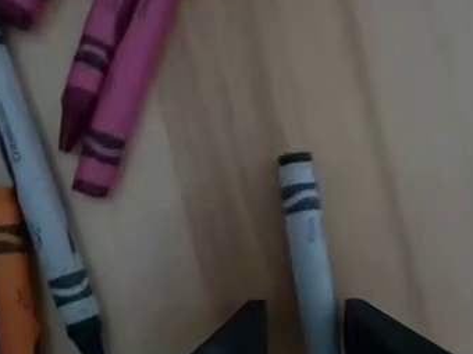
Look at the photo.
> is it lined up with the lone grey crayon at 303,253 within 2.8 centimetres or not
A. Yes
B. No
A
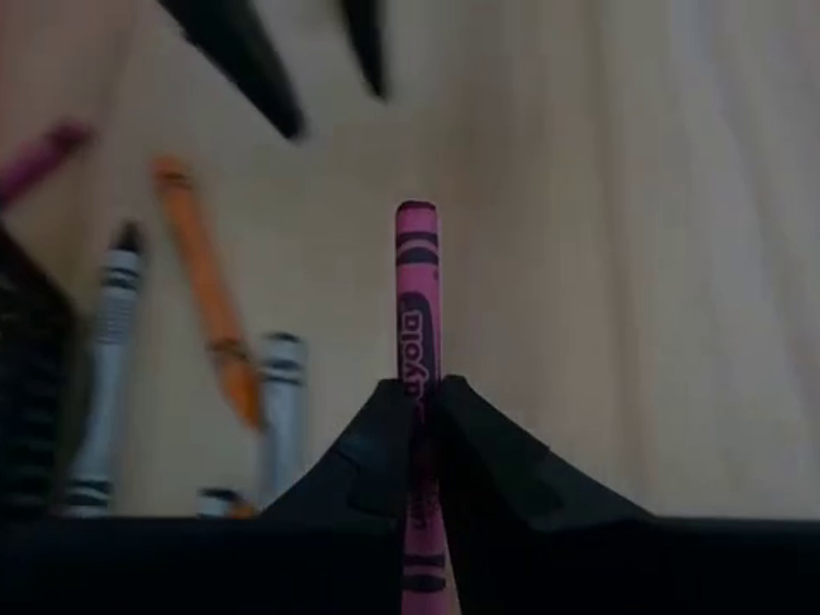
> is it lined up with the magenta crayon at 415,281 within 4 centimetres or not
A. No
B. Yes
B
